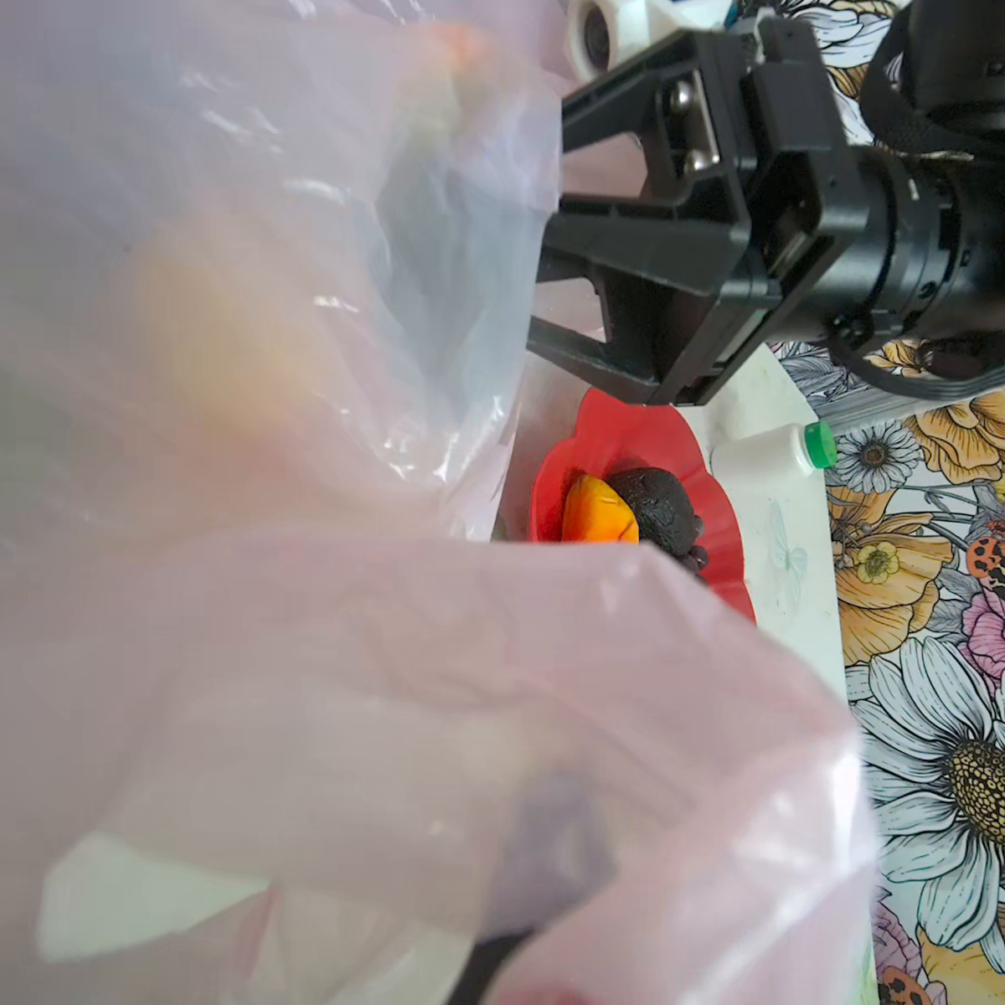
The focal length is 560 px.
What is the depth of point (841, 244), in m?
0.148
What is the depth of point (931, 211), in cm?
16.9
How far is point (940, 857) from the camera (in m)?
0.668
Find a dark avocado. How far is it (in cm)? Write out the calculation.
Pixel: (649, 490)
Edges: (636, 469), (687, 554)
Apparent span = sqrt((687 - 636)^2 + (554 - 469)^2) = 99 px
Real span: about 7.1 cm
Distance = focal length * real span / apparent span = 560 * 7.1 / 99 = 40.2 cm
